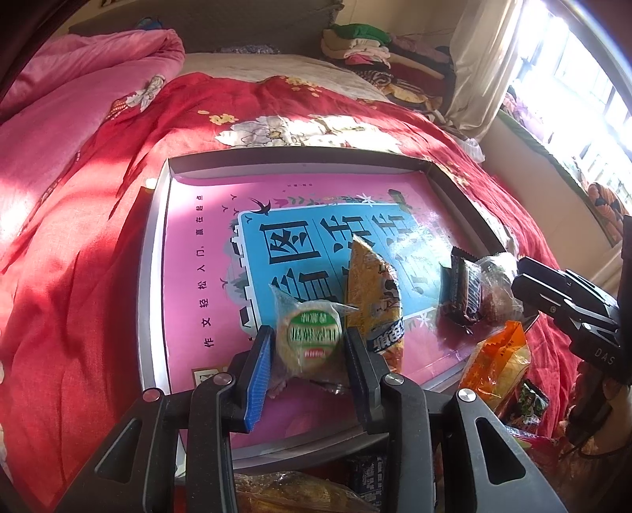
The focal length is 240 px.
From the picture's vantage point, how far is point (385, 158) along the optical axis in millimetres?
247

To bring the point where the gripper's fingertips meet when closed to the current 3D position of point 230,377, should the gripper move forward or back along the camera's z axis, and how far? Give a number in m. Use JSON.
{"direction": "back", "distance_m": 0.052}

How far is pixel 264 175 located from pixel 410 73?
1.72m

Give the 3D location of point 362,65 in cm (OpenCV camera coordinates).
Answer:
(31.5, -127.3, 109.3)

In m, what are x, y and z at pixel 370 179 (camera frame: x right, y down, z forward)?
(0.064, -0.100, 0.248)

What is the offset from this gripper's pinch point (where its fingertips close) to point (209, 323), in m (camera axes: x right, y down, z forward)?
(-0.060, -0.003, 0.002)

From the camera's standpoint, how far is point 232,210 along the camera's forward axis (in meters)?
0.18

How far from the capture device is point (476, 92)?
3.446 ft

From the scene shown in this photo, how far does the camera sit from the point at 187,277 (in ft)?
0.47

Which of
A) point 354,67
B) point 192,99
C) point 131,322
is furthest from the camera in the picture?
point 354,67

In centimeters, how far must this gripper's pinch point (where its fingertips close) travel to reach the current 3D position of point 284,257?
6.2

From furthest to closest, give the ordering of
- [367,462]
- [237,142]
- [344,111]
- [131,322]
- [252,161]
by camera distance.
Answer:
[344,111], [237,142], [252,161], [131,322], [367,462]

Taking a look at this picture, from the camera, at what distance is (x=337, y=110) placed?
40.8cm

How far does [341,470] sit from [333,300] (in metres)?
0.11

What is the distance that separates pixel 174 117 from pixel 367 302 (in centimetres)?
34.8

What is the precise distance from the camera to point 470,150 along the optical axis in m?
1.02

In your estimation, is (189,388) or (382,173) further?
(382,173)

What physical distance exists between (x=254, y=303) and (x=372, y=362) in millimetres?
83

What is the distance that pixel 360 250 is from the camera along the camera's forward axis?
0.14 m

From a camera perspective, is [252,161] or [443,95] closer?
[252,161]

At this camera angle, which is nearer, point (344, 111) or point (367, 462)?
point (367, 462)

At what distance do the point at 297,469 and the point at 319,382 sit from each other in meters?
0.05

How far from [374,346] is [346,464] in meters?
0.07

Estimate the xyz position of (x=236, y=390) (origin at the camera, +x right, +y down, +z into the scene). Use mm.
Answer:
(-26, 41, 74)

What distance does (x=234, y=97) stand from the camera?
1.139 ft

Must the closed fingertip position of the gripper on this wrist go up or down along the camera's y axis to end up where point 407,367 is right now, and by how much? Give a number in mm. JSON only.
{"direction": "down", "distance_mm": 28}

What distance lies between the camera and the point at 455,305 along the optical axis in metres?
0.16
